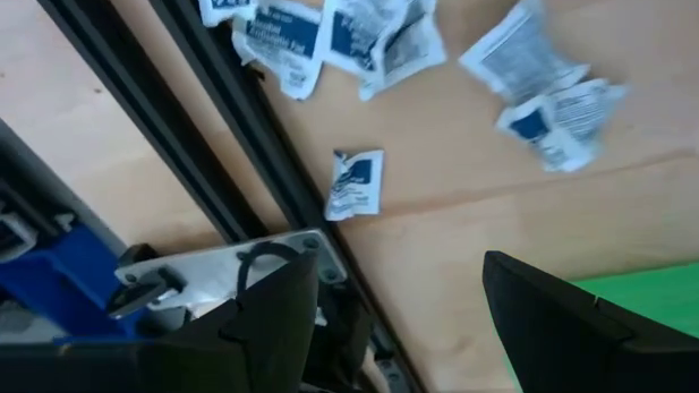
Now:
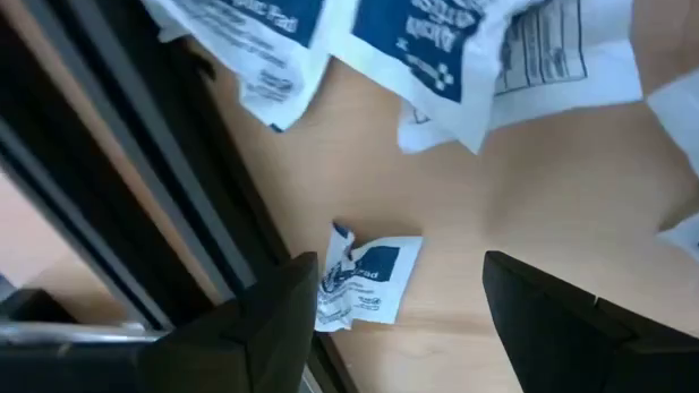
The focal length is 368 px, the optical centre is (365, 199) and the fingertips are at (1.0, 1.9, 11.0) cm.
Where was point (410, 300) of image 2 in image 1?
[385, 194]
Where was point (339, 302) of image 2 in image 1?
[344, 199]
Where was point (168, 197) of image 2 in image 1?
[253, 153]
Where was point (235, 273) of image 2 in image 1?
[293, 197]
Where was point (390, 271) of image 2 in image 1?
[369, 176]
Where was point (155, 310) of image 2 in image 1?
[236, 227]
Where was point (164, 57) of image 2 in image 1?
[243, 74]
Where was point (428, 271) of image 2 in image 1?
[391, 173]
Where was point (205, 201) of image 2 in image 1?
[273, 151]
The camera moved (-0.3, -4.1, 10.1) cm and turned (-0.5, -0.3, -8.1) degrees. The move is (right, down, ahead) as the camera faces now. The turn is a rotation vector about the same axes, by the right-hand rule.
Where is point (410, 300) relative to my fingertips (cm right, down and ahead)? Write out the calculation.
Match in image 1: (385, 194)
Lens distortion: small
Corrected for the turn = (385, 194) rotated by (0.5, 0.3, 8.1) degrees = (388, 194)
Disparity in y = 194 - 300 = -106 px
Pixels from centre = 194 - 199 = -5 px
Depth = (focal length · move down - pixels from centre · move ahead) / disparity = (368 · (-4.1) - (-5) · 10.1) / (-106) = (-1508.8 - (-50.5)) / (-106) = -1458.3 / (-106) = 13.8 cm
Right of the camera = (x - centre x) · depth / focal length = (410 - 365) · 13.8 / 368 = 1.7 cm
Down from the camera = (y - centre y) · depth / focal length = (300 - 199) · 13.8 / 368 = 3.8 cm
From the fingertips = (right, down, depth) - fingertips = (1.7, 3.8, 13.8) - (1.0, 1.9, 11.0) = (0.7, 1.9, 2.8) cm
Between the fingers? no
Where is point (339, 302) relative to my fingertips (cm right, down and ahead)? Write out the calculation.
Match in image 1: (344, 199)
Lens distortion: small
Corrected for the turn = (344, 199) rotated by (0.5, 0.3, 8.1) degrees = (346, 193)
Disparity in y = 193 - 302 = -109 px
Pixels from centre = 193 - 199 = -6 px
Depth = (focal length · move down - pixels from centre · move ahead) / disparity = (368 · (-4.1) - (-6) · 10.1) / (-109) = (-1508.8 - (-60.6)) / (-109) = -1448.2 / (-109) = 13.3 cm
Right of the camera = (x - centre x) · depth / focal length = (339 - 365) · 13.3 / 368 = -0.9 cm
Down from the camera = (y - centre y) · depth / focal length = (302 - 199) · 13.3 / 368 = 3.7 cm
From the fingertips = (right, down, depth) - fingertips = (-0.9, 3.7, 13.3) - (1.0, 1.9, 11.0) = (-1.9, 1.8, 2.3) cm
Between the fingers? no
